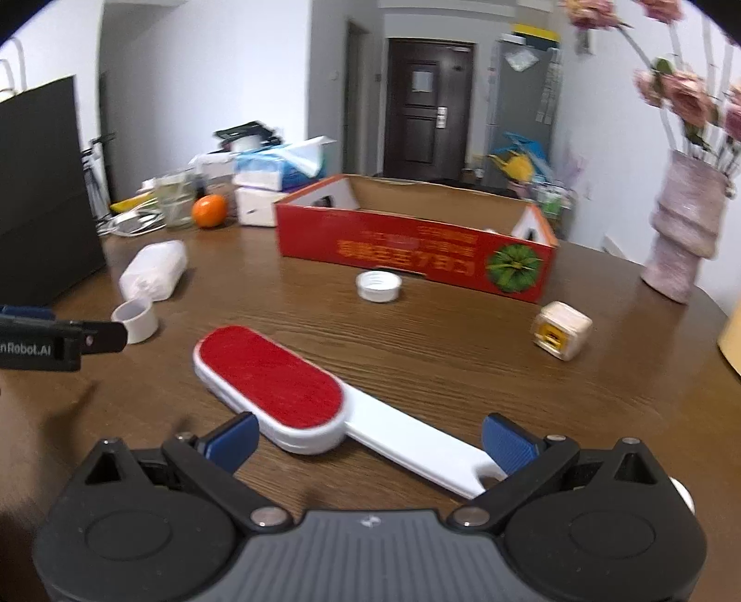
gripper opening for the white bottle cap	4.4 cm.
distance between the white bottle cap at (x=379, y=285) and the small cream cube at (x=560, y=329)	17.7 cm.
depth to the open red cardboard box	36.7 cm.
